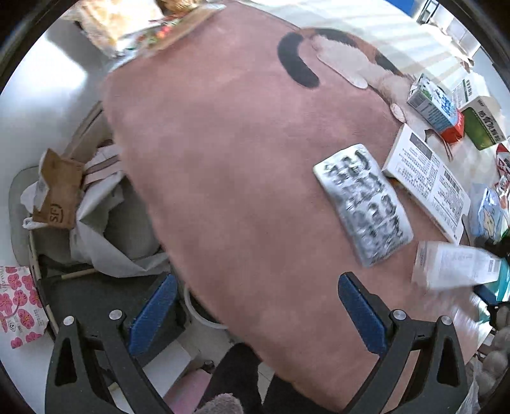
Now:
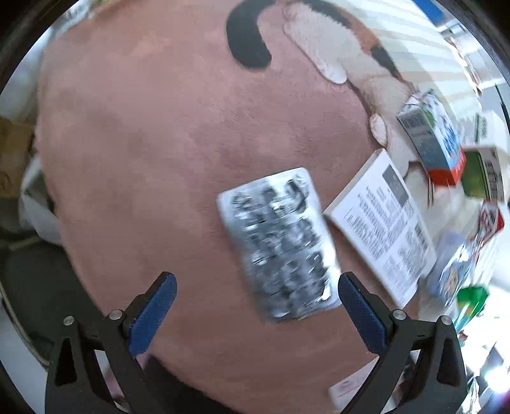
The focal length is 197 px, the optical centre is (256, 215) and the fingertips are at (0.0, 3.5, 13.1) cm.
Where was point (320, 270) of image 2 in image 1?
[391, 209]
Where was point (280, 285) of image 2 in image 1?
[368, 226]
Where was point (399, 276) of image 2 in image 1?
[446, 213]
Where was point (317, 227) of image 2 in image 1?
[381, 179]
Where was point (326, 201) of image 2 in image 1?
[381, 163]
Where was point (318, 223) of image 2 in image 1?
[380, 177]
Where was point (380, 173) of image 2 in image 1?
[408, 138]
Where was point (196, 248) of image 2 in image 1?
[304, 207]
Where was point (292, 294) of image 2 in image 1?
[377, 232]
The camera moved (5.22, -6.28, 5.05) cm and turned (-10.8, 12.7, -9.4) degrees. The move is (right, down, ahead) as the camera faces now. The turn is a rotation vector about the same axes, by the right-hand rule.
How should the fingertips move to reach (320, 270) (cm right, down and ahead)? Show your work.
In image 1: (391, 209)
Lens distortion: large, but it has little effect on this depth
With the camera's turn undone = (391, 209) rotated by (10.8, -12.7, 9.4) degrees = (338, 191)
Parallax in y = 191 - 270 = -79 px
Pixels from centre = 191 - 215 = -24 px
Depth = (focal length * move down - pixels from centre * move ahead) / parallax = (197 * (-6.28) - (-24) * 5.05) / (-79) = (-1237.16 - (-121.2)) / (-79) = -1115.96 / (-79) = 14.1 cm
Right of the camera: about 4.9 cm
Down from the camera: about 4.2 cm
Offset = (right, down, depth) - fingertips = (4.9, 4.2, 14.1) - (0.0, 3.5, 13.1) = (4.9, 0.7, 1.0) cm
Between the fingers? maybe
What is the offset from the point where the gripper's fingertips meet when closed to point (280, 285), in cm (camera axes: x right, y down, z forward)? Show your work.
In image 1: (368, 226)
Lens distortion: large, but it has little effect on this depth
With the camera's turn undone = (368, 226) rotated by (10.8, -12.7, 9.4) degrees = (316, 203)
Parallax in y = 203 - 285 = -82 px
Pixels from centre = 203 - 215 = -12 px
Depth = (focal length * move down - pixels from centre * move ahead) / parallax = (197 * (-6.28) - (-12) * 5.05) / (-82) = (-1237.16 - (-60.6)) / (-82) = -1176.56 / (-82) = 14.3 cm
Right of the camera: about 1.9 cm
Down from the camera: about 5.4 cm
Offset = (right, down, depth) - fingertips = (1.9, 5.4, 14.3) - (0.0, 3.5, 13.1) = (1.9, 1.9, 1.2) cm
Between the fingers? no
